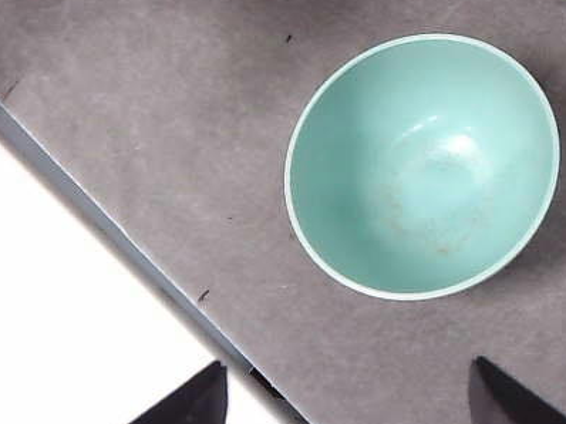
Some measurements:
the bowl how wide
Give it in centimeters.
Answer: 12.0
Checking: how far is the bowl from my camera right now? Give it in centimeters.
Answer: 33.0
